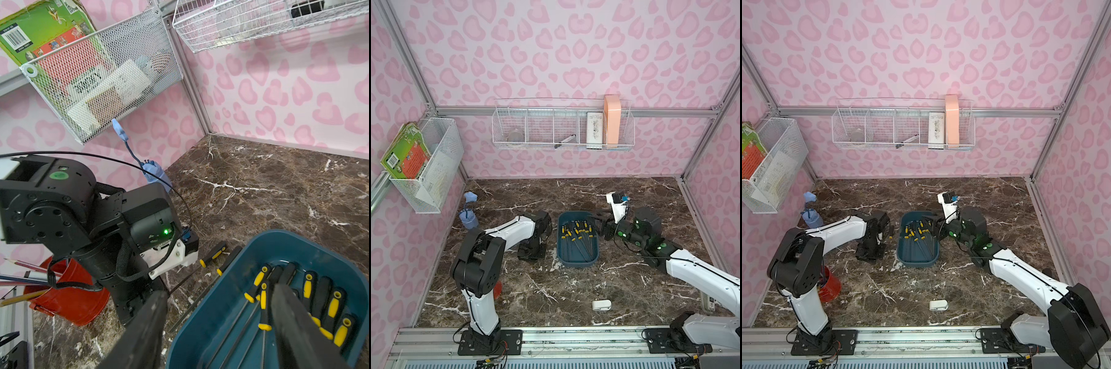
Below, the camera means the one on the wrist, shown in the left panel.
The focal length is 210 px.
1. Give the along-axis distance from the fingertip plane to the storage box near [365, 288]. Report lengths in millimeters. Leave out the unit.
99
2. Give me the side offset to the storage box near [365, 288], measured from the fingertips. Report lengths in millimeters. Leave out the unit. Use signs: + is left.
-164
